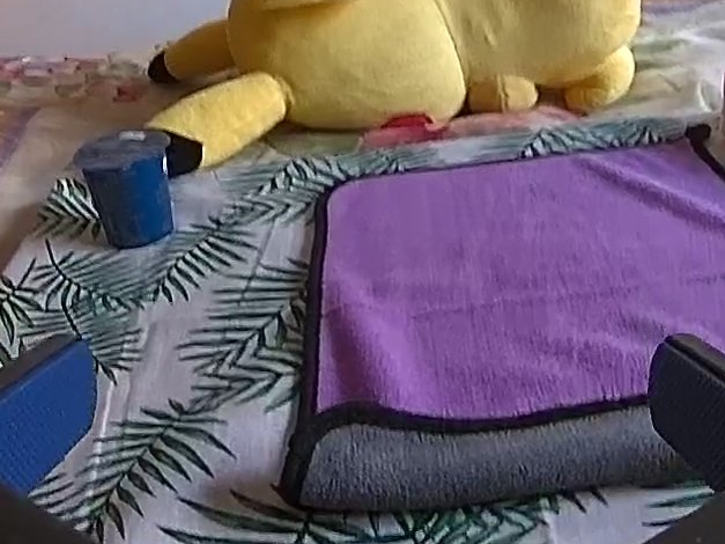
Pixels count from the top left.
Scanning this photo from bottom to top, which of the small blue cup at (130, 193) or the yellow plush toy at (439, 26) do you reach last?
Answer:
the yellow plush toy
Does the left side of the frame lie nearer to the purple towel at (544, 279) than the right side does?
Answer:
no
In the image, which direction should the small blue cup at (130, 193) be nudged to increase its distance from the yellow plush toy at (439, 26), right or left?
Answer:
left
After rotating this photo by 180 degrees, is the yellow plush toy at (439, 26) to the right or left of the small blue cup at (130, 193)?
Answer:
left
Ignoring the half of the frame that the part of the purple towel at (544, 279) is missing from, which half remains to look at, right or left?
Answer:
right
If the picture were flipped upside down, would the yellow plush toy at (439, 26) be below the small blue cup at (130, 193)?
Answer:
yes
